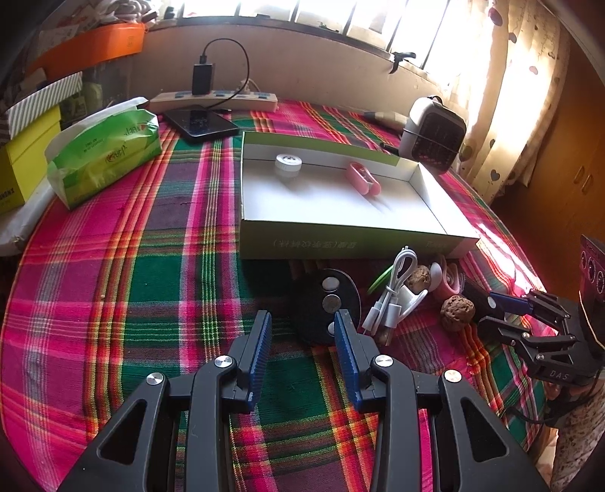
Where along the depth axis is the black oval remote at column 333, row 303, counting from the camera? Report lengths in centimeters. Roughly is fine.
13
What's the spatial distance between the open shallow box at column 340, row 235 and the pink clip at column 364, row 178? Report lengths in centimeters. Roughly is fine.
13
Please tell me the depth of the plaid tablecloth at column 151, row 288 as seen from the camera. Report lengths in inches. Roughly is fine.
5
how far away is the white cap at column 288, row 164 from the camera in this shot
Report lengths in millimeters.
218
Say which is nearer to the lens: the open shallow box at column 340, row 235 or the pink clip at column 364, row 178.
open shallow box
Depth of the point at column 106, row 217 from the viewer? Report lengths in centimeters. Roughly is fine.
15
